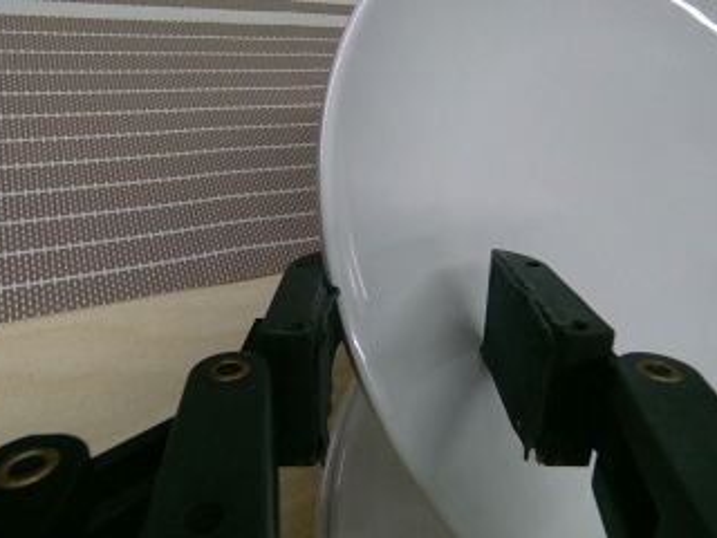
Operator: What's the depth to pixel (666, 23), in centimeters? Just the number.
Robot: 15.8
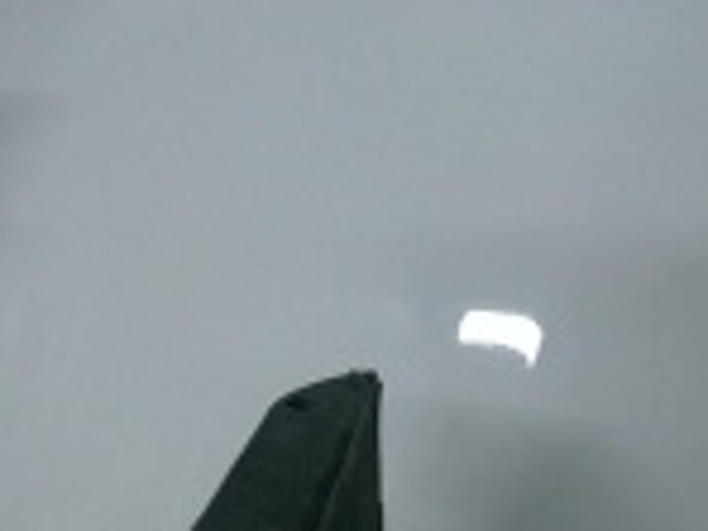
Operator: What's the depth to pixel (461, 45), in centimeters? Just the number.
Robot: 16.8
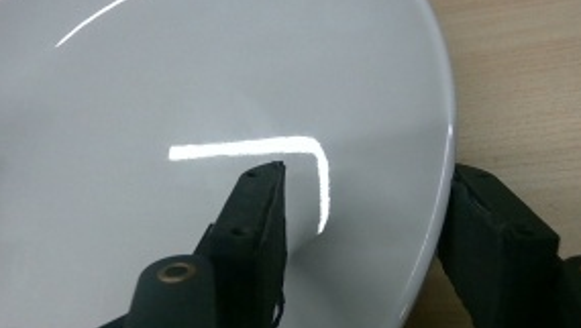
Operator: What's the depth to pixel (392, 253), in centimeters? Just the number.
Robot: 8.8
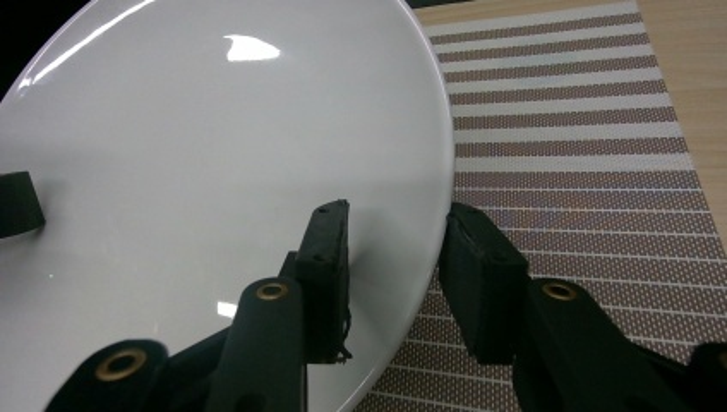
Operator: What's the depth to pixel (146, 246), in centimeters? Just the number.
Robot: 13.7
